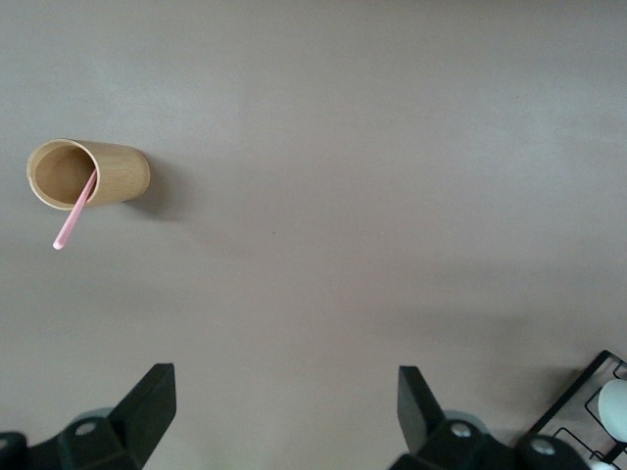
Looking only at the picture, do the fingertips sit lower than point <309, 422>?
no
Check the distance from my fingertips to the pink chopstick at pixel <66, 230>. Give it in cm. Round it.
32 centimeters
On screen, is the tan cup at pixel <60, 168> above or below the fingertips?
above
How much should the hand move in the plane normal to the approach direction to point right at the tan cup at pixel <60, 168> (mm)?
301 millimeters to the left / 108 millimeters up
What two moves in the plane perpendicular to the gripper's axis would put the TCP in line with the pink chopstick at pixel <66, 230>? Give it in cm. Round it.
24 centimeters to the left / 4 centimeters up
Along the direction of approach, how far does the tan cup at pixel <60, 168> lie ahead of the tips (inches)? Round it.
12 inches
